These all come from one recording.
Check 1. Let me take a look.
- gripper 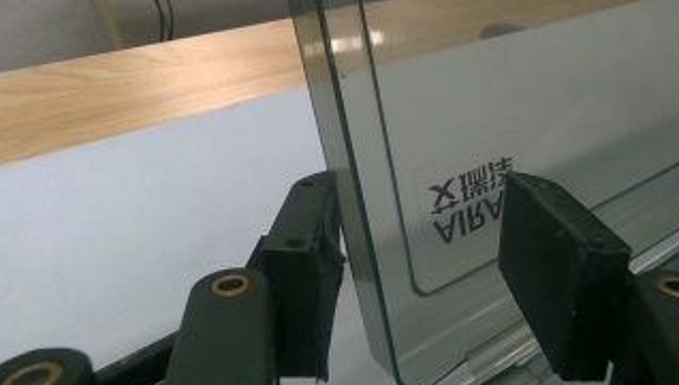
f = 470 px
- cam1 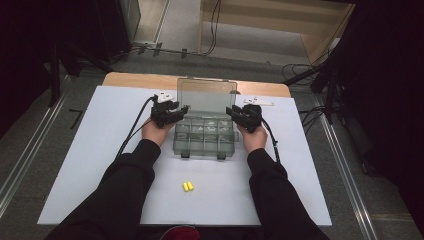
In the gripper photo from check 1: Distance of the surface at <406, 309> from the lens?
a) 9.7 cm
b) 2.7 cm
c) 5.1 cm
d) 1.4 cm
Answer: a
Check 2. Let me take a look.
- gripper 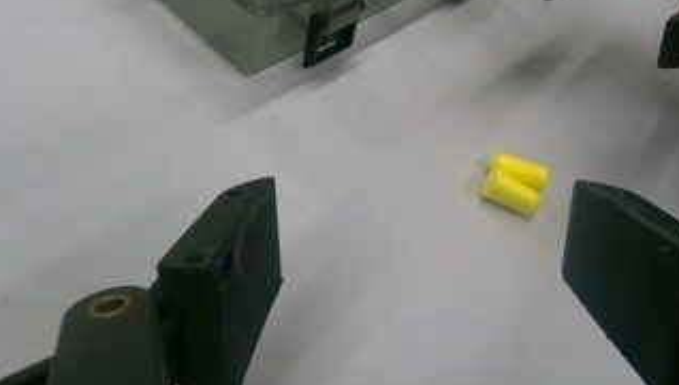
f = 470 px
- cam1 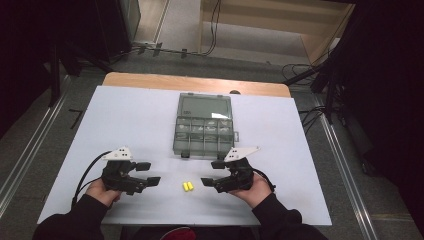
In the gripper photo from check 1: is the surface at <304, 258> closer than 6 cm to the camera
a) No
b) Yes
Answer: a
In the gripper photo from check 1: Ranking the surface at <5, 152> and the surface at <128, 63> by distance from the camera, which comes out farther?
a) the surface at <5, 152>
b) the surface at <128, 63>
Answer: b
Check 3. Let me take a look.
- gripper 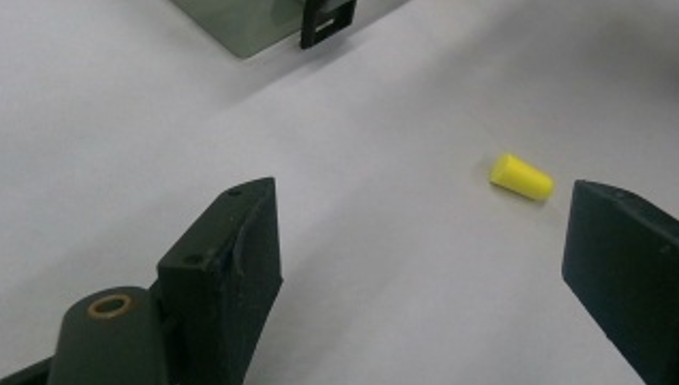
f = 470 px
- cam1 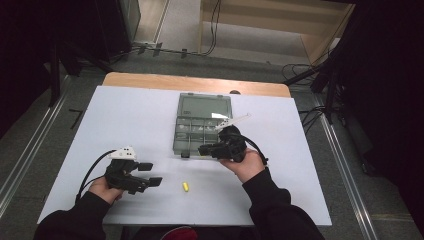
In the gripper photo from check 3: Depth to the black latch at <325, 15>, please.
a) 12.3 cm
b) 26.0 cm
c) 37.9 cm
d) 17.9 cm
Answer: d
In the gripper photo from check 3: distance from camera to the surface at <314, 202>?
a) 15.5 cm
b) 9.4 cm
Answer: a
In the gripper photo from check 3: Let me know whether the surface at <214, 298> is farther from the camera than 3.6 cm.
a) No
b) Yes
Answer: b
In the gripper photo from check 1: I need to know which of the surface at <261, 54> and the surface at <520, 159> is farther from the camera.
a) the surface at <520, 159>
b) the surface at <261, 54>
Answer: b
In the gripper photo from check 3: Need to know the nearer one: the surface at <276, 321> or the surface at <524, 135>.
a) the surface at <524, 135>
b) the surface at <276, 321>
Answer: b
